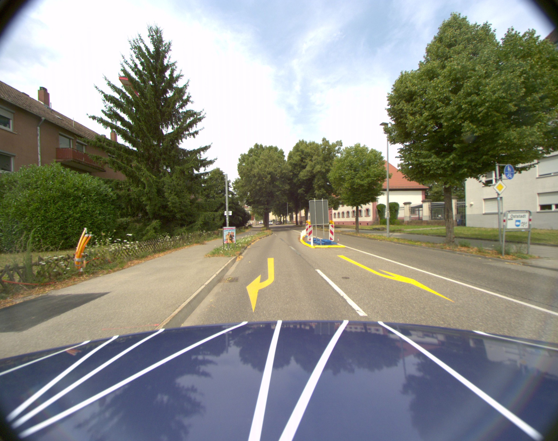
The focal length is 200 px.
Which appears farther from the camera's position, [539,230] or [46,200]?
[539,230]

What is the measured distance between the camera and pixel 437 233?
16.5 metres

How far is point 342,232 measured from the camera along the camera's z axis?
23.0 metres

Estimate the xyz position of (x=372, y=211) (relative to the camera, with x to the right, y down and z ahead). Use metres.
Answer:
(18.39, -2.25, 38.86)

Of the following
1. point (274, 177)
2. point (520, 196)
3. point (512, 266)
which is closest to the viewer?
point (512, 266)

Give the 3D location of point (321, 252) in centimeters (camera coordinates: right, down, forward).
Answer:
(216, 156, 1030)

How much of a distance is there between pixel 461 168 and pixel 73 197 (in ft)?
65.1

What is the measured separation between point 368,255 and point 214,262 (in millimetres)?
6995

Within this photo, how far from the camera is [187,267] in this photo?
698 cm

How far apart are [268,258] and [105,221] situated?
35.5 feet

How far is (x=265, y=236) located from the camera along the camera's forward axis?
791 inches

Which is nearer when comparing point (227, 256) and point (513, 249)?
point (227, 256)

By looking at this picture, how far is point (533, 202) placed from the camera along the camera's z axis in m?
15.7

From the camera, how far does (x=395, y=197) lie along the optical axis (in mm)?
38346

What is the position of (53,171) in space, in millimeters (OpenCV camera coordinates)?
(-13190, -2949, 11402)

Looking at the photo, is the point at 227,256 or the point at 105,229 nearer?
the point at 227,256

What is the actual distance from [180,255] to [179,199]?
7.80 meters

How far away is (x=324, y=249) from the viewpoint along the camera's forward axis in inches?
440

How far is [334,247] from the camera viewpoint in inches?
469

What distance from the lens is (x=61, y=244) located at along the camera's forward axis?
10.3 meters

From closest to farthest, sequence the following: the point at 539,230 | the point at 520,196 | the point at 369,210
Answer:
1. the point at 539,230
2. the point at 520,196
3. the point at 369,210

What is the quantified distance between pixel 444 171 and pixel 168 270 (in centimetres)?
1224

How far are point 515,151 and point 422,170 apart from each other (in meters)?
3.01
